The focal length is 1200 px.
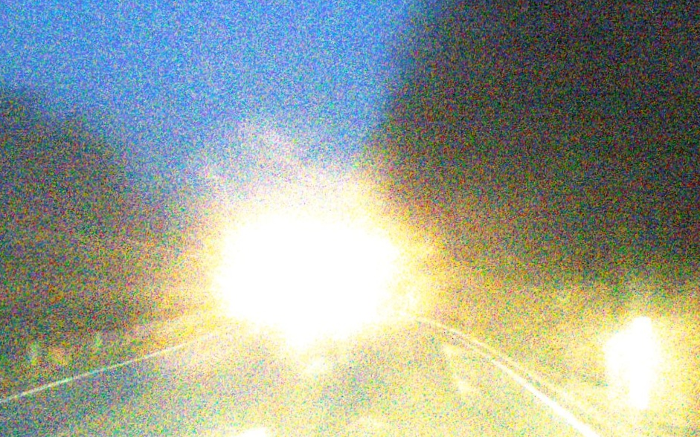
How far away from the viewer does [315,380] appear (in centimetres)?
1808

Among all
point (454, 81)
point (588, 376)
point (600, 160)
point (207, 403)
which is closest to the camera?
point (207, 403)

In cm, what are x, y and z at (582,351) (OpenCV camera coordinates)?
(469, 257, 2388)

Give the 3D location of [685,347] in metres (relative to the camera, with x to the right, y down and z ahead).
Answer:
(5.37, 1.96, 18.88)

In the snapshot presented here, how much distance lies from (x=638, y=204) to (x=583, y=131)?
13.6 ft

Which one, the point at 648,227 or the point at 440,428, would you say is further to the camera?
the point at 648,227

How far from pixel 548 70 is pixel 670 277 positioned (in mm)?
10421

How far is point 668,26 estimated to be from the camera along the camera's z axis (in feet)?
86.3

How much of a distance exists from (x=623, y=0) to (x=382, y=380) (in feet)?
35.2

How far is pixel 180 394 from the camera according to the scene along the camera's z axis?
631 inches

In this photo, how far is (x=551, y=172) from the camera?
4062cm

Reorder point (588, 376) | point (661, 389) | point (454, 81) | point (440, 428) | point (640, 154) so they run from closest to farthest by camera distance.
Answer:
point (440, 428) → point (661, 389) → point (588, 376) → point (640, 154) → point (454, 81)

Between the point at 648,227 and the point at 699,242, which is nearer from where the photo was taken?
the point at 699,242

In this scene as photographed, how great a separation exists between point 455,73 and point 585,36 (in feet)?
56.5

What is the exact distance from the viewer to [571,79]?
33.8 m

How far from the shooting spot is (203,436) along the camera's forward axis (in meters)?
11.4

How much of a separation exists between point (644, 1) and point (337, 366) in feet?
37.2

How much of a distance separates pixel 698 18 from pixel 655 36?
100 centimetres

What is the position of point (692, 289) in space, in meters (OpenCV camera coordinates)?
(6.72, 1.33, 23.12)

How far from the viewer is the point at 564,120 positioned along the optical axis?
33.4 meters

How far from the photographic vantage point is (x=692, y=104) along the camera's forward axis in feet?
81.6

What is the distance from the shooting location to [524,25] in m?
33.8

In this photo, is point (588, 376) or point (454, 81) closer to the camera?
point (588, 376)
